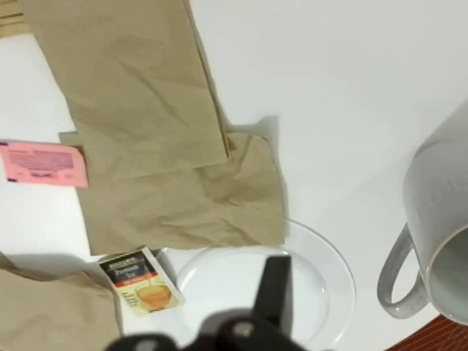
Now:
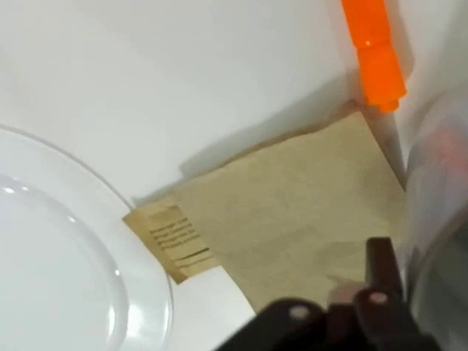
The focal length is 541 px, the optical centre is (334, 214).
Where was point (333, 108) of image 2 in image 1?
out of view
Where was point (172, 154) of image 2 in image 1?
out of view
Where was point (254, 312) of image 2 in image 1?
[54, 79]
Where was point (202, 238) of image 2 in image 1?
[18, 2]
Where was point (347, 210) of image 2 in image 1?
[139, 8]
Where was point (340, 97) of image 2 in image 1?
out of view
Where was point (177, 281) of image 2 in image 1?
out of view
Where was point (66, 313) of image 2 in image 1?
out of view
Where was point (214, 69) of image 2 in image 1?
out of view
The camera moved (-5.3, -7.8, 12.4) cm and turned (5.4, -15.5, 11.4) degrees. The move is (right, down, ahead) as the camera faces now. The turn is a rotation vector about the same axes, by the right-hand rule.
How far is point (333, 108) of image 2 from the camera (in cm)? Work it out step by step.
In image 1: out of view, so can't triangulate
Depth by eye ≈ 24.2 cm
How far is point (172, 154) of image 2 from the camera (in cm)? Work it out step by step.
In image 1: out of view, so can't triangulate
Depth by eye ≈ 25.8 cm
